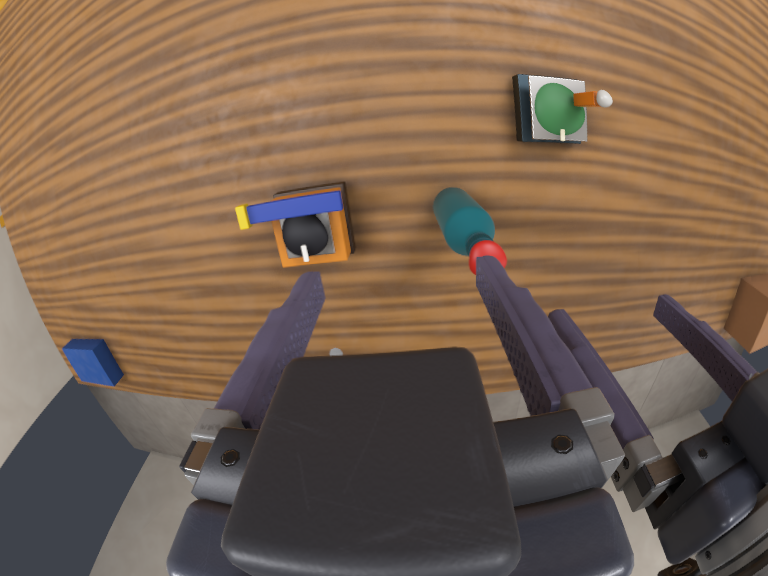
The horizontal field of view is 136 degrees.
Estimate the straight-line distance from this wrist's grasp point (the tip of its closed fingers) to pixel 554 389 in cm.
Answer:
10.5

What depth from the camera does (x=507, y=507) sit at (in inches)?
1.01

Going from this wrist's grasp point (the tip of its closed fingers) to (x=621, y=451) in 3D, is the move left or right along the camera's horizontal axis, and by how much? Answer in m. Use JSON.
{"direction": "right", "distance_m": 0.047}

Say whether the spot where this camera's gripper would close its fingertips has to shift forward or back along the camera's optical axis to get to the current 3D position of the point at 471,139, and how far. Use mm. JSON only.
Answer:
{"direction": "forward", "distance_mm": 297}

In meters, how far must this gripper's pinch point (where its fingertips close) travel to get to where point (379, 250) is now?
0.40

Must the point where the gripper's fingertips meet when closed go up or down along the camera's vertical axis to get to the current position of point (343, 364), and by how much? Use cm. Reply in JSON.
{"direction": "down", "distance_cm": 1.7}

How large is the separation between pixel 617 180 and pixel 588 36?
27.1 centimetres

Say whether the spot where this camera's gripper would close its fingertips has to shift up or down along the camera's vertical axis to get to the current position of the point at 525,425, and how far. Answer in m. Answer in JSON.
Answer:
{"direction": "down", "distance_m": 0.033}

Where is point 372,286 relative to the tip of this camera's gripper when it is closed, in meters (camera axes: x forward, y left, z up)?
(0.426, 0.029, -0.003)

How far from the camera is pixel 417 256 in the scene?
0.56 meters

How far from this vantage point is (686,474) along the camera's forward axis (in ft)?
0.20

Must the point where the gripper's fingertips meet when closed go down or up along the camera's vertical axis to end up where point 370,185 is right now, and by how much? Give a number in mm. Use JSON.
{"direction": "up", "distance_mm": 161}

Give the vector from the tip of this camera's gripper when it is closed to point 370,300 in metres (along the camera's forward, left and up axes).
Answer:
(0.440, 0.033, -0.029)

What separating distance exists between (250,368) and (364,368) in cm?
6.8

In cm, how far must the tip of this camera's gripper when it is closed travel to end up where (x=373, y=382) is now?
12.6

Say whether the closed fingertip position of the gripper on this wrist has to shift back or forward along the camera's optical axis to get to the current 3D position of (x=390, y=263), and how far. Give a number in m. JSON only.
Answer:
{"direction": "forward", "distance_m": 0.403}

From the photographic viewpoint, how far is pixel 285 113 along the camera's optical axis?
455mm

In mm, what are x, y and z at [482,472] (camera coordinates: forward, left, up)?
(29, -10, -20)

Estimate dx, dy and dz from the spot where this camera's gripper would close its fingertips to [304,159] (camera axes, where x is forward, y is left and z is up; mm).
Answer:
(322, 137, 204)

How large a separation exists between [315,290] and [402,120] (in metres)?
0.40
